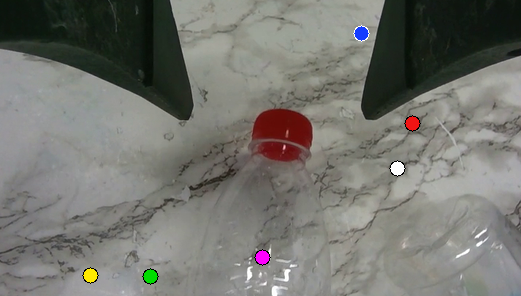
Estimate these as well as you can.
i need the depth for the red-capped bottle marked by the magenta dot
The red-capped bottle marked by the magenta dot has a depth from the camera of 178 mm.

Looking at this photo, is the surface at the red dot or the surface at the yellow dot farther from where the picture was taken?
Between the surface at the red dot and the surface at the yellow dot, the more distant from the lens is the surface at the red dot.

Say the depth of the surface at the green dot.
Measured from the camera, the surface at the green dot is 165 mm away.

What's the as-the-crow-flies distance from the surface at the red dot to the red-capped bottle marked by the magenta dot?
From the surface at the red dot to the red-capped bottle marked by the magenta dot it is 145 mm.

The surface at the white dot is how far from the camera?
The z-distance from the camera to the surface at the white dot is 214 mm.

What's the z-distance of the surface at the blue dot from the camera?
By my estimate, the surface at the blue dot is 251 mm from the camera.

